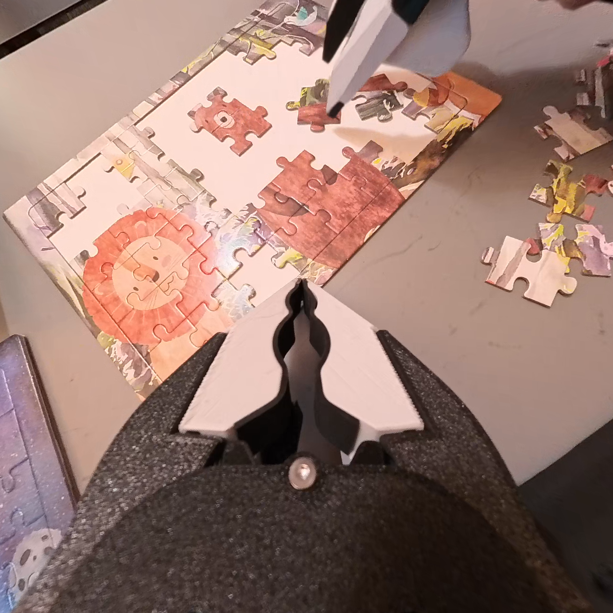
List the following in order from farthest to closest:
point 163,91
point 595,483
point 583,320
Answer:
point 163,91 > point 583,320 > point 595,483

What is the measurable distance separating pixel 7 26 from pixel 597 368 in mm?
555

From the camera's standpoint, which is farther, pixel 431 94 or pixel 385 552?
pixel 431 94

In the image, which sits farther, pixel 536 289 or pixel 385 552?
pixel 536 289

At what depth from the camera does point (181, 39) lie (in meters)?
0.225

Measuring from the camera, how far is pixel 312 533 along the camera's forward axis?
4.4cm

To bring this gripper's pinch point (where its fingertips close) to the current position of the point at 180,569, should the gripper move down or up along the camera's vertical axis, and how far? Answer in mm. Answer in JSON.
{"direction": "down", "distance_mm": 55}

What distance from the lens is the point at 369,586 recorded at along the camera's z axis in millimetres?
39

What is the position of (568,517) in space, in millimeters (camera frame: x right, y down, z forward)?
(107, 86, 105)

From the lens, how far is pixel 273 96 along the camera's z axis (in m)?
0.198

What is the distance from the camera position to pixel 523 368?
13.4cm

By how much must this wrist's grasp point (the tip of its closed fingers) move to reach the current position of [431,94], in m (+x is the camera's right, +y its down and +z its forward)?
(0.089, -0.137, 0.031)

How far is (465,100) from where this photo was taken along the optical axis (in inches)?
7.06

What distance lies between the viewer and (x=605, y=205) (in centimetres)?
15.1

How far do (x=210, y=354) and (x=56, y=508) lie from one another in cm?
14.4

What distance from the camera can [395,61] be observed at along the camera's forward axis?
0.141 metres

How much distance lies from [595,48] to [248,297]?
294 mm

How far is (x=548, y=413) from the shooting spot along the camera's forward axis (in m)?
0.128

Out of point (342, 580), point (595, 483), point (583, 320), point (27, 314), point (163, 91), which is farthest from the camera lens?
point (163, 91)

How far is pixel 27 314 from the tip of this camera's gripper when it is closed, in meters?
0.188

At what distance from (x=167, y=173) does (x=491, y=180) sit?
0.728 ft

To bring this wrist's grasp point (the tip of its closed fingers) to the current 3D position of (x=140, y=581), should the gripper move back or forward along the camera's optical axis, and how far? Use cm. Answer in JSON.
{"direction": "back", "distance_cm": 11.4}

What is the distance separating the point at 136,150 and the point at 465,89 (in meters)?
0.246

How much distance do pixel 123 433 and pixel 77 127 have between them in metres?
0.272

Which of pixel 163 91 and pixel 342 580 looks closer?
pixel 342 580

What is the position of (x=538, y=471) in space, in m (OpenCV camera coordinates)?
(0.110, 0.078, 0.122)

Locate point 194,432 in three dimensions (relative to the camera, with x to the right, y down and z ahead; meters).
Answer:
(-0.027, 0.031, 0.063)
